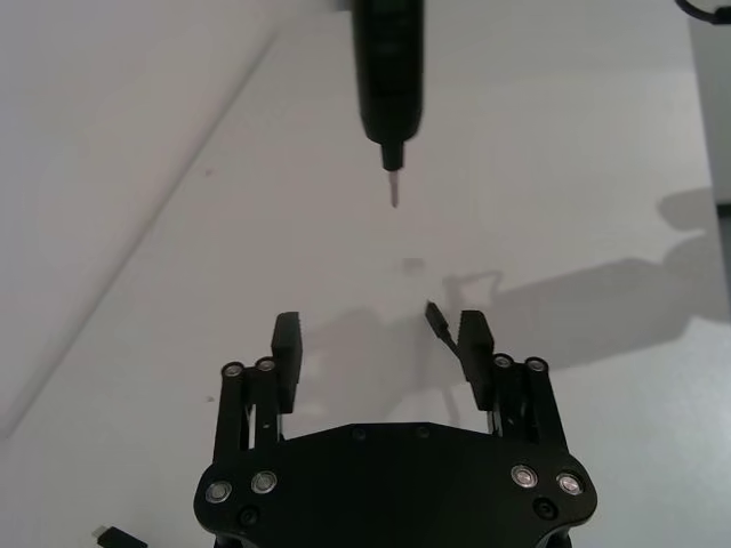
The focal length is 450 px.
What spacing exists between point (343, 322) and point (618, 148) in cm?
30.5

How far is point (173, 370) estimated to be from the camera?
391 mm

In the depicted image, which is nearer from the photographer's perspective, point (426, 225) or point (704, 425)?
point (704, 425)

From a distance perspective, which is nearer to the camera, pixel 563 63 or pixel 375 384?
pixel 375 384

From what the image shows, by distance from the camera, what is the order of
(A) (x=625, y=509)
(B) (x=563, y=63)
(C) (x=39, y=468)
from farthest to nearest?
(B) (x=563, y=63)
(C) (x=39, y=468)
(A) (x=625, y=509)

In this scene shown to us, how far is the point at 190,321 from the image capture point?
41.9cm

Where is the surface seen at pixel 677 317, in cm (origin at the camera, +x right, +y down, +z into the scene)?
(22.3, 3.0, 31.7)

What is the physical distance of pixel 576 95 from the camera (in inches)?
18.62

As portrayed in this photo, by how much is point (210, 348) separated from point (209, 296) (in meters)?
0.059

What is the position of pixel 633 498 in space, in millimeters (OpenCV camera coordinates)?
(160, 132, 264)

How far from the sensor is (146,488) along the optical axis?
1.125 ft

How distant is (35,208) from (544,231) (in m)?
0.483

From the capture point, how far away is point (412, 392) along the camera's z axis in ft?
1.093

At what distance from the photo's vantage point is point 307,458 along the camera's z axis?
117 mm

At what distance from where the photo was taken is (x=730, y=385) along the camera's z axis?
28.7cm

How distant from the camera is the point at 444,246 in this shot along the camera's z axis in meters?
0.397

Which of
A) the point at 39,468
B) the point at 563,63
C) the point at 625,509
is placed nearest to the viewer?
the point at 625,509

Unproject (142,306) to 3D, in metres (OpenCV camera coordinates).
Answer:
(-0.221, 0.030, 0.445)

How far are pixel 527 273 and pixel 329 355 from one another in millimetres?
173

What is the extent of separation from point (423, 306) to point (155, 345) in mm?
245

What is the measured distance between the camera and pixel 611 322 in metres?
0.326

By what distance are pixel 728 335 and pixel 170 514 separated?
16.34 inches

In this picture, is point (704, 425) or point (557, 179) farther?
point (557, 179)
